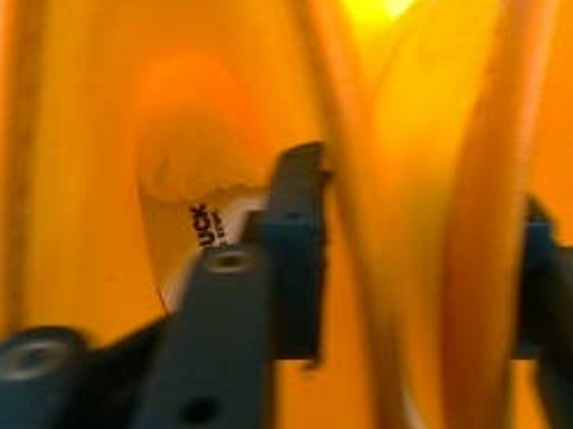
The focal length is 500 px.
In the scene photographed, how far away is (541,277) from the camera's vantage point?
76mm

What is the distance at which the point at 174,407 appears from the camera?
0.178ft

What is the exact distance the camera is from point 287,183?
0.320 ft

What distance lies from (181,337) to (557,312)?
52 millimetres

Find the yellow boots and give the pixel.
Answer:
[419,148]

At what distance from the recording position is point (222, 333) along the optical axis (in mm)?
65

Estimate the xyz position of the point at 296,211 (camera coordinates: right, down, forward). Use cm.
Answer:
(0.2, -0.1, 8.6)

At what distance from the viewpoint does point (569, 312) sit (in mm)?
65

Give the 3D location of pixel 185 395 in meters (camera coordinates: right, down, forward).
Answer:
(-0.010, 0.019, 0.056)

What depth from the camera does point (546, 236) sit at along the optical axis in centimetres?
7.7

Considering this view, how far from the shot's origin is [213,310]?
6.9cm

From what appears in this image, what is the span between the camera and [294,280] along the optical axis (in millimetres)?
85
